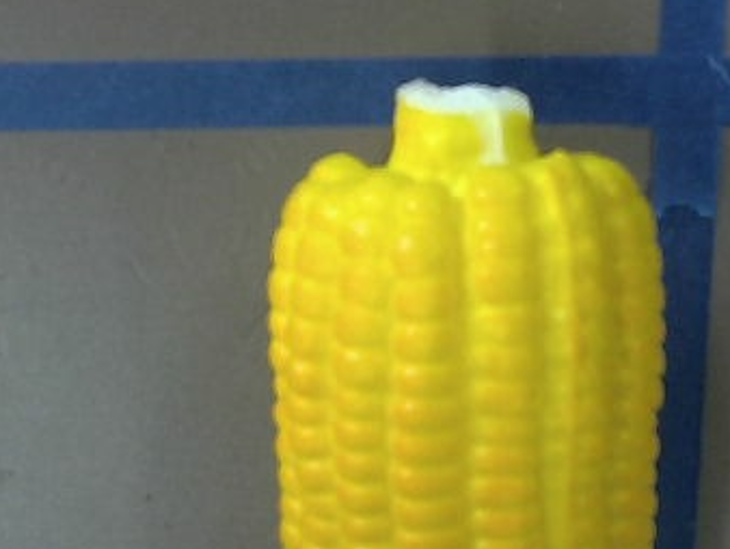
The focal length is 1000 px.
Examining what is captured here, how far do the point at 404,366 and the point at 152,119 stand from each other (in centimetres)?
6.5

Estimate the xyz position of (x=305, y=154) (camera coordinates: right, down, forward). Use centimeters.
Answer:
(-0.9, -1.8, 15.4)

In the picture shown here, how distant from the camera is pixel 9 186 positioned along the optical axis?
0.16m

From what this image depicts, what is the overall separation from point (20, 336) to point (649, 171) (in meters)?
0.10

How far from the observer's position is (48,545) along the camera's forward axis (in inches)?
6.53

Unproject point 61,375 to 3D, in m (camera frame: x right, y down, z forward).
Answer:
(-0.048, 0.016, 0.161)

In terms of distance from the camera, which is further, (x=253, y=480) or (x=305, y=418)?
(x=253, y=480)

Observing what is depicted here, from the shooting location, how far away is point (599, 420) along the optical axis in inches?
4.50

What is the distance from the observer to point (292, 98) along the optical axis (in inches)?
6.01

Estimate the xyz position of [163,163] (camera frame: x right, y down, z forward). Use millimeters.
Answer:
(-30, -17, 155)

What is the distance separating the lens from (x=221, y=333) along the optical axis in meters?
0.16

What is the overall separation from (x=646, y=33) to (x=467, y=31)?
2.7 cm

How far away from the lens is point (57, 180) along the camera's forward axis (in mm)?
156

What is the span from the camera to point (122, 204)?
156 millimetres

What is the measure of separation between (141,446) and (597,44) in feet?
0.31

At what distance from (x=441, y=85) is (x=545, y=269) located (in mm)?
50

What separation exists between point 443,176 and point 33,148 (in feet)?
0.23

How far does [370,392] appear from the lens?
0.375 feet

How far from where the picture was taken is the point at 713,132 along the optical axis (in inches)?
5.95

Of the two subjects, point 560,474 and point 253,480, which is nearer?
point 560,474
